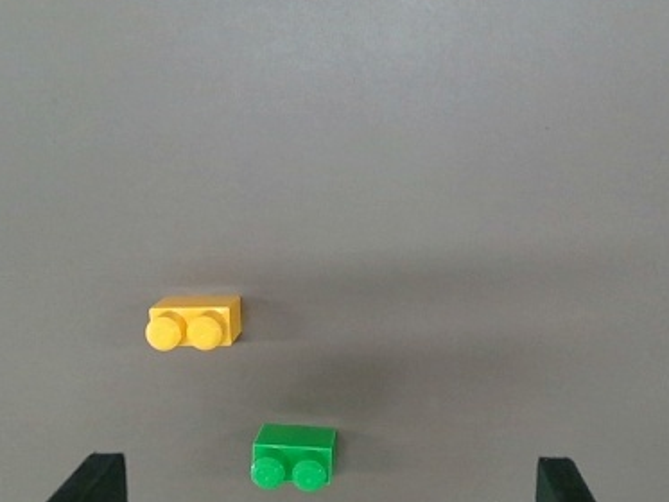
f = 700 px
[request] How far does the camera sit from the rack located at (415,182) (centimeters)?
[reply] The camera can't see the rack from here.
